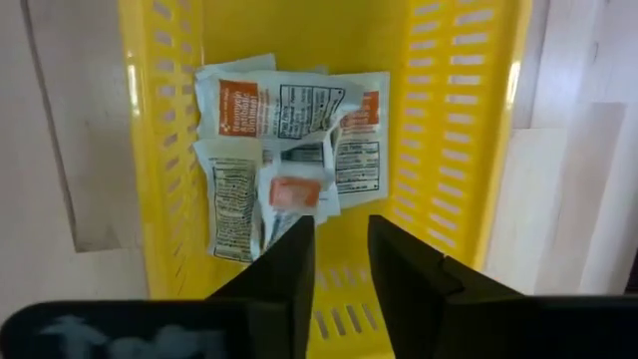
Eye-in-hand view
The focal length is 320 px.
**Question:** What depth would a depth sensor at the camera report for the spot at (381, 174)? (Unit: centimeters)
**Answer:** 16 centimeters.

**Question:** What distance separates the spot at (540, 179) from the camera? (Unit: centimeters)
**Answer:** 20 centimeters.

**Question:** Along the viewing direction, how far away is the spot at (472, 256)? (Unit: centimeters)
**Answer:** 12 centimeters.

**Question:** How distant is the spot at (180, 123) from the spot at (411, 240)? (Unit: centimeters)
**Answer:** 8 centimeters.

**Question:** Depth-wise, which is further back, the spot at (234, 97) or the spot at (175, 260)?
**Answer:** The spot at (234, 97).

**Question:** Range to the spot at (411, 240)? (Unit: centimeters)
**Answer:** 9 centimeters.

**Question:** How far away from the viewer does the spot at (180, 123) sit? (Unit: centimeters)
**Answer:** 10 centimeters.

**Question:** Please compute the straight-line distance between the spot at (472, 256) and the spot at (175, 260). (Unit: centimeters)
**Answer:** 10 centimeters.

